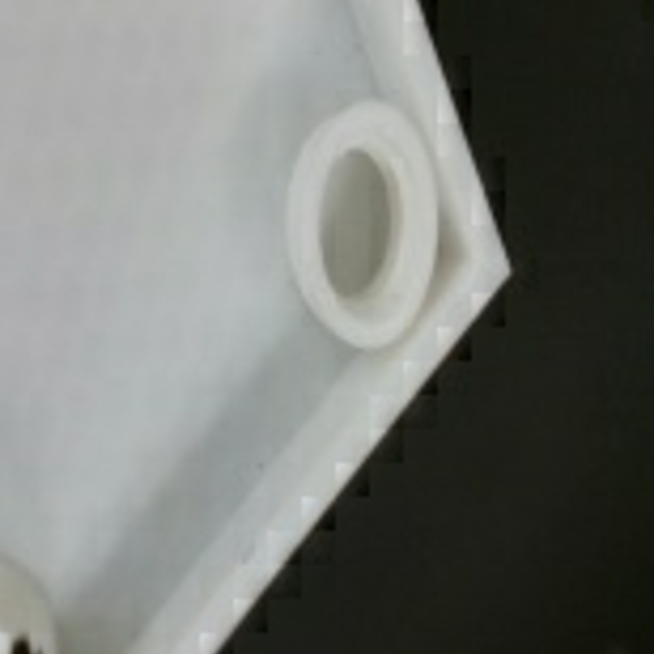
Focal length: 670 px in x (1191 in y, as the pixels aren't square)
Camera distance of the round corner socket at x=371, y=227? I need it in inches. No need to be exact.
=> 7 inches
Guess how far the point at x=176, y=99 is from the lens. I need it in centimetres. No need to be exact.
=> 17 centimetres
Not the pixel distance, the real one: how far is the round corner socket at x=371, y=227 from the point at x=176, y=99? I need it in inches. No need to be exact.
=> 2 inches
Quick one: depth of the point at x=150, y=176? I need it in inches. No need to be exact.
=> 7 inches
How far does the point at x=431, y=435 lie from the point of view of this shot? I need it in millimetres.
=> 196 millimetres
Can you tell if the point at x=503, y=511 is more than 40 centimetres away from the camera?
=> nope
